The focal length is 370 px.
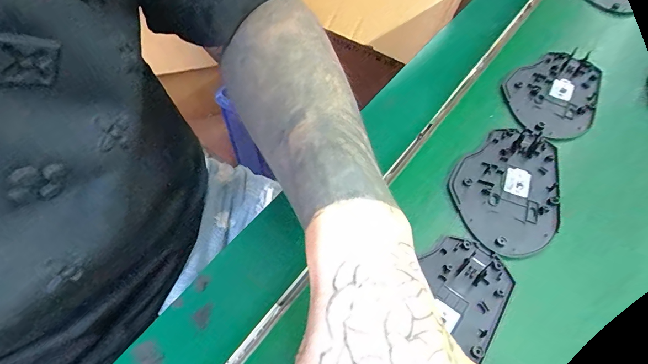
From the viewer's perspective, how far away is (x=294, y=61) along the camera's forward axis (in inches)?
8.90

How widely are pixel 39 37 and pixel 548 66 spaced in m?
0.390

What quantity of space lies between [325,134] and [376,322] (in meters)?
0.094

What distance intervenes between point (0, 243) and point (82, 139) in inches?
2.45

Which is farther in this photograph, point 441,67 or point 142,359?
point 441,67

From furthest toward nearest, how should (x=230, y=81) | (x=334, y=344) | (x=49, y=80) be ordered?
(x=230, y=81) > (x=49, y=80) > (x=334, y=344)

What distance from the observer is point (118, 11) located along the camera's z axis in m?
0.215

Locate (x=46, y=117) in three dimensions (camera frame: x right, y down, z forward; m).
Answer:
(-0.131, -0.031, 0.178)

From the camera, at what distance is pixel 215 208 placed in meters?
0.400

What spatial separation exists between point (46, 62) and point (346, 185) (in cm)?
14.4

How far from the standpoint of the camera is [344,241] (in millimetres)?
154

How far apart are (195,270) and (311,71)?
0.221 meters

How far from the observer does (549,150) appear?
294 mm

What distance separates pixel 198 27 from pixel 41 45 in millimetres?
100

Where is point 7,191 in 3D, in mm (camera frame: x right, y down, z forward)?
(-150, 4, 177)

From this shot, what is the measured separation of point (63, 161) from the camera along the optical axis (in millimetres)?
191

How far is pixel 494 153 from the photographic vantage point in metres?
0.292

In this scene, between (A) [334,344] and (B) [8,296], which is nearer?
(A) [334,344]

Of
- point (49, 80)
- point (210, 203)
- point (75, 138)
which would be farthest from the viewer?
point (210, 203)

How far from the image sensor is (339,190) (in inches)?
6.62

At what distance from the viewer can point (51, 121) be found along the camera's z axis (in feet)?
0.590

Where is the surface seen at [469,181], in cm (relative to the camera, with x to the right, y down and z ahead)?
(10.9, -0.1, 28.0)

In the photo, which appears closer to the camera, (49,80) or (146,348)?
(49,80)
